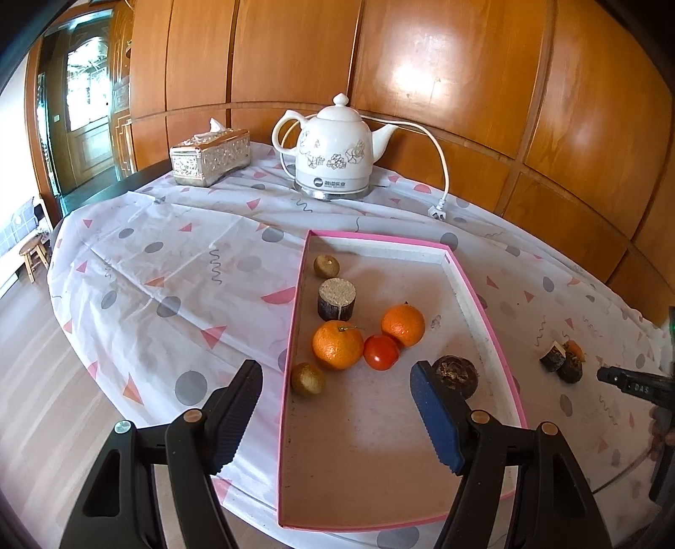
### Lit by the same flash from equal distance, which of the tomato at (380, 349) or the tissue box at (202, 158) would block less of the light?
the tomato

### If a label said the tomato at (380, 349) is shorter than the tissue box at (202, 158), would the label be inaccurate?
no

### First claim: the tomato at (380, 349) is closer to the camera than the white kettle. Second claim: the white kettle is closer to the camera than the tomato at (380, 349). Which should be accepted, the first claim or the second claim?
the first claim

